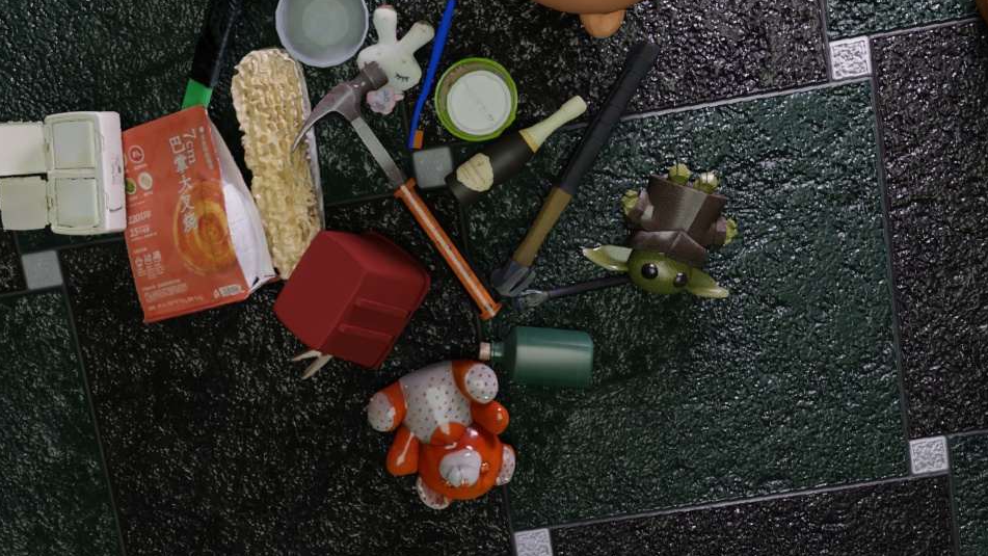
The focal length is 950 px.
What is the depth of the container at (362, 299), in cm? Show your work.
Opposite edges: (385, 237), (312, 350)
Real size across the view ≈ 15.8 cm
Size in pixels = √((385 − 312)² + (350 − 237)²) = 135 px
Depth = focal length × real size ÷ size in pixels = 950 × 15.8 ÷ 135 = 111.2 cm
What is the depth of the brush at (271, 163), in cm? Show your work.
Opposite edges: (255, 49), (296, 266)
Real size across the view ≈ 25.9 cm
Size in pixels = √((296 − 255)² + (266 − 49)²) = 221 px
Depth = focal length × real size ÷ size in pixels = 950 × 25.9 ÷ 221 = 111.3 cm
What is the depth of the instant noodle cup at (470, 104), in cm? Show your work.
Opposite edges: (476, 57), (476, 141)
Real size across the view ≈ 9.5 cm
Size in pixels = 141 − 57 = 84 px
Depth = focal length × real size ÷ size in pixels = 950 × 9.5 ÷ 84 = 107.4 cm
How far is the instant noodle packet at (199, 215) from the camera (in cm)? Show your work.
Opposite edges: (161, 117), (214, 307)
Real size across the view ≈ 22.6 cm
Size in pixels = √((214 − 161)² + (307 − 117)²) = 197 px
Depth = focal length × real size ÷ size in pixels = 950 × 22.6 ÷ 197 = 109.0 cm
